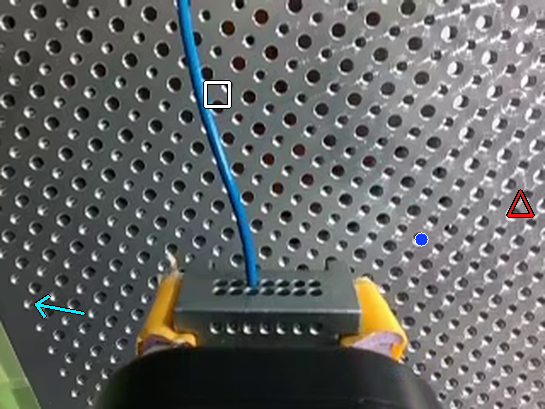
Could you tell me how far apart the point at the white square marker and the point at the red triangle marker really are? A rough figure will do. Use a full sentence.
The direct distance between the point at the white square marker and the point at the red triangle marker works out to 8 inches.

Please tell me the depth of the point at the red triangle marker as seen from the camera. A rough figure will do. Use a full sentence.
The camera depth at the point at the red triangle marker is 13 inches.

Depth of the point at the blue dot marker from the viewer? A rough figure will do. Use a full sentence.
The camera sees the point at the blue dot marker at a depth of 14 inches.

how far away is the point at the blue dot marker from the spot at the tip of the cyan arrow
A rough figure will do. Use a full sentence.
A straight line from the spot at the tip of the cyan arrow to the point at the blue dot marker would be 11 inches long.

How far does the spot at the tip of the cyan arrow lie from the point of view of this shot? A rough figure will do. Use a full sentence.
Seen from the camera, the spot at the tip of the cyan arrow lies at a depth of 14 inches.

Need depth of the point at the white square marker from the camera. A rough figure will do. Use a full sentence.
The distance between the lens and the point at the white square marker is 12 inches.

